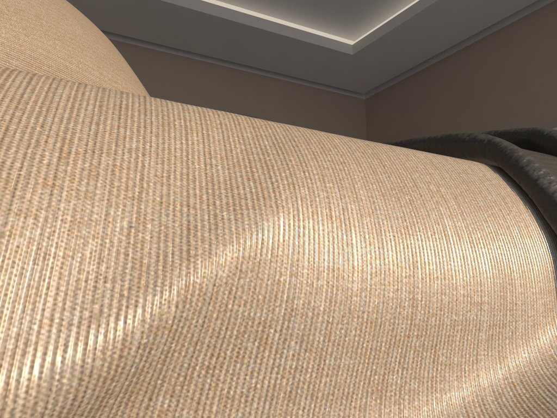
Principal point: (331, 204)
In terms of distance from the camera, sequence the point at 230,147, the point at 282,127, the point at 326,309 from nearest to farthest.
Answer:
the point at 326,309, the point at 230,147, the point at 282,127

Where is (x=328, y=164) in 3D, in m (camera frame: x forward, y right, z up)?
(0.31, 0.00, 0.03)

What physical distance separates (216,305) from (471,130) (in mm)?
3678

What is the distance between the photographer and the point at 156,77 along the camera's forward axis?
12.2ft

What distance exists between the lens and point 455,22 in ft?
11.5

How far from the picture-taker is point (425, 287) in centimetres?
30

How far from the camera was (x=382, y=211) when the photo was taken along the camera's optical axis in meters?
0.31

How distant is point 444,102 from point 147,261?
394cm

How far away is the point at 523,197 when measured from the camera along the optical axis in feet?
1.35

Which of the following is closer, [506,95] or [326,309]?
[326,309]

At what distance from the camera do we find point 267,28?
356 cm

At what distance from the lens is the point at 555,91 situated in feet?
10.4

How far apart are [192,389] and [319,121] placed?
13.9 ft

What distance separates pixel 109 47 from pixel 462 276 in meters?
0.65

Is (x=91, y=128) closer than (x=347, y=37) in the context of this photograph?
Yes

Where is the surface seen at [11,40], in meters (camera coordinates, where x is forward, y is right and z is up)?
(0.53, -0.35, 0.18)

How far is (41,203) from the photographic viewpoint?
7.8 inches

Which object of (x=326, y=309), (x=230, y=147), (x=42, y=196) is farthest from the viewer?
(x=230, y=147)

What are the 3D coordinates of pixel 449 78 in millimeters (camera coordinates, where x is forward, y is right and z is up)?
(3902, 967, 1023)

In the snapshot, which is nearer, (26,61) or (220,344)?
(220,344)

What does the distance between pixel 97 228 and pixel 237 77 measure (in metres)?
4.07

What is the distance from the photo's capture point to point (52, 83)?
0.27m

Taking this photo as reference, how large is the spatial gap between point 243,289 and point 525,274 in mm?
222
